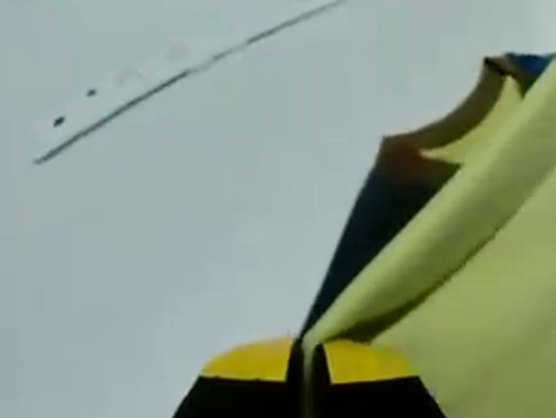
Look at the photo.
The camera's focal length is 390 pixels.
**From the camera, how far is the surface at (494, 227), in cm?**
15.8 centimetres

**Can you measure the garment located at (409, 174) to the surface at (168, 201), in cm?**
12.4 centimetres

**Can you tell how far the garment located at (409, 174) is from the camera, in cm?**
18.4 centimetres

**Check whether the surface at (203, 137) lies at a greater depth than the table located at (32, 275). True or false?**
True

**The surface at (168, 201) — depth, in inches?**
7.9 inches

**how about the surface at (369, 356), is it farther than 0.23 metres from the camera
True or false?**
False

